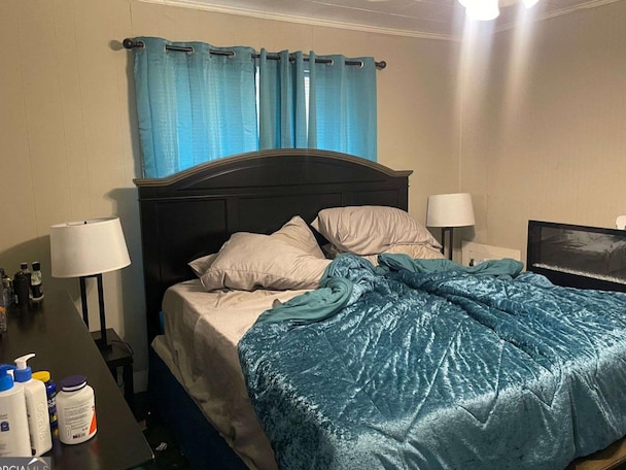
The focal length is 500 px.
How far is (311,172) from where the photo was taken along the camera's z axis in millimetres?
3238

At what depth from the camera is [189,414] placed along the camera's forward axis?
2.23 meters

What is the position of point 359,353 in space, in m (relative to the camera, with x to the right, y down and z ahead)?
(0.16, 0.40, 1.72)

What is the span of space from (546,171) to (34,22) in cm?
329

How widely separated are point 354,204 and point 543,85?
1.56 meters

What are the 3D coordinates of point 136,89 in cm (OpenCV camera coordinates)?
(-97, -80, 276)

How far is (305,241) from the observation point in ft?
9.85

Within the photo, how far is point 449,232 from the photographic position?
158 inches

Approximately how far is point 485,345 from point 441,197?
6.87 ft

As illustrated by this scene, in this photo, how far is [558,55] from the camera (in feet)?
11.2

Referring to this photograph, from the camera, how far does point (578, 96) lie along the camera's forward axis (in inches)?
131

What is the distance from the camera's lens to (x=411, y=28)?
365 centimetres

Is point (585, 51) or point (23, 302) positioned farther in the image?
point (585, 51)

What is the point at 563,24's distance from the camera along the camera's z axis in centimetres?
335

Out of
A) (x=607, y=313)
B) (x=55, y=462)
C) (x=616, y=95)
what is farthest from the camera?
(x=616, y=95)

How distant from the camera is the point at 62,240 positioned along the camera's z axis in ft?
7.39

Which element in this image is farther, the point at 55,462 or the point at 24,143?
the point at 24,143

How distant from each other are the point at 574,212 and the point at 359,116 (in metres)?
1.59

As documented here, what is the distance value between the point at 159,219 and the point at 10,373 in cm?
188

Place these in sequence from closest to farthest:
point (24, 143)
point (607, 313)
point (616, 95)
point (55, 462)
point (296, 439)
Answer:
1. point (55, 462)
2. point (296, 439)
3. point (607, 313)
4. point (24, 143)
5. point (616, 95)

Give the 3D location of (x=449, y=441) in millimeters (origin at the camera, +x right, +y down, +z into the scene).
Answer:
(367, 556, 1360)

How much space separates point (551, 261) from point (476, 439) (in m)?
2.49
